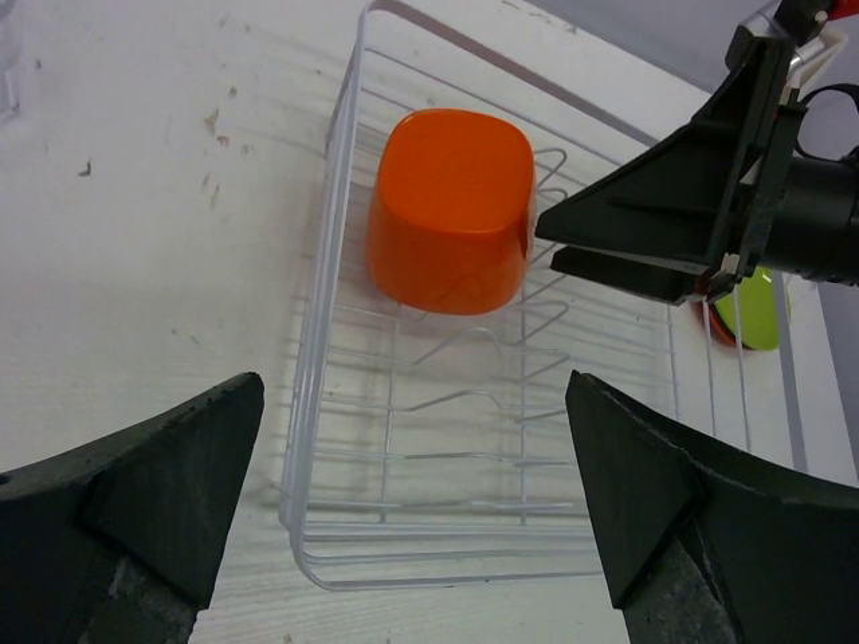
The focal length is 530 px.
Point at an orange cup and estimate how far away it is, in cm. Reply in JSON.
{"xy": [451, 207], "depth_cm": 27.3}
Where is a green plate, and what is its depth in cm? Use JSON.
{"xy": [759, 322], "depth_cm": 59.0}
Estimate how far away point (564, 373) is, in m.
0.447
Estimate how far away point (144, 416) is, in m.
0.284
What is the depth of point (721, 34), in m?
0.636
